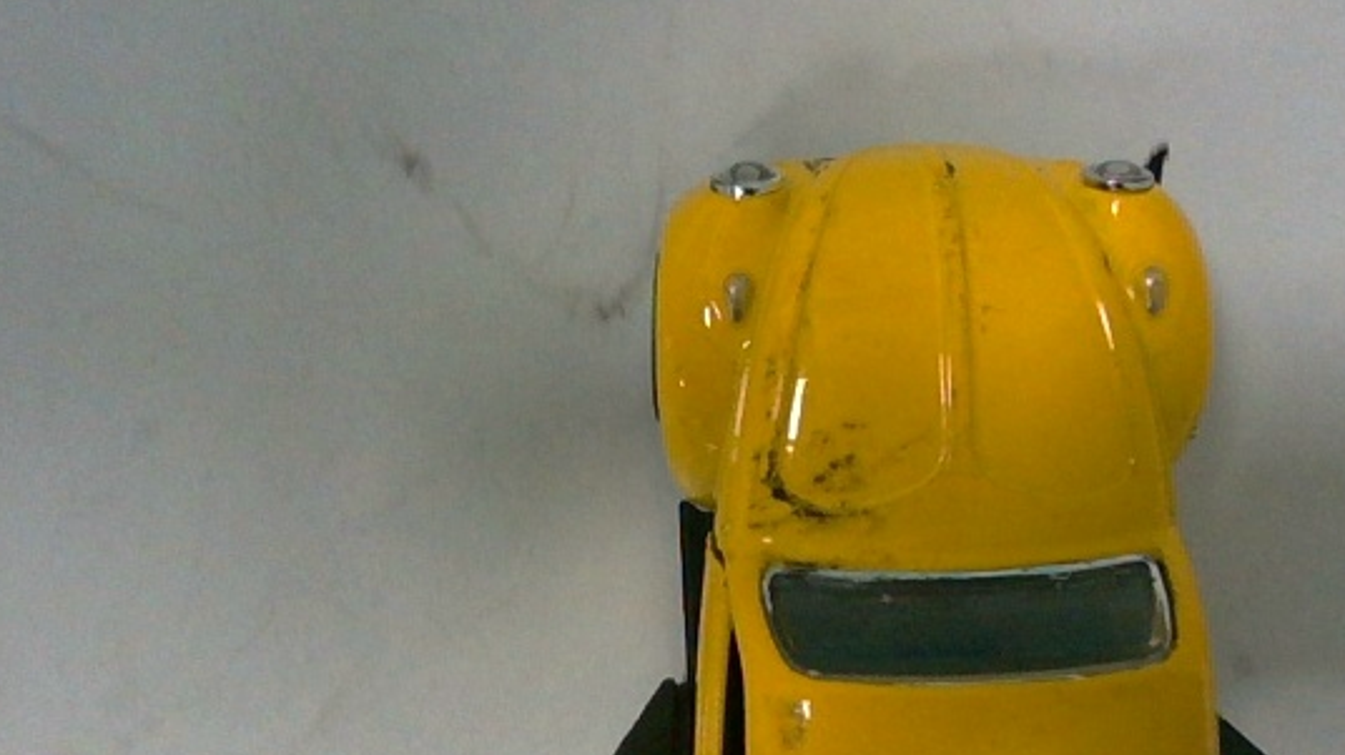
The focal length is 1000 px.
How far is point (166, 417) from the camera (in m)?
0.101
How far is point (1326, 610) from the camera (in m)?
0.114
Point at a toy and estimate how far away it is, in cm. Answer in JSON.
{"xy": [932, 354], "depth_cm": 7.7}
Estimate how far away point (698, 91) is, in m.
0.103
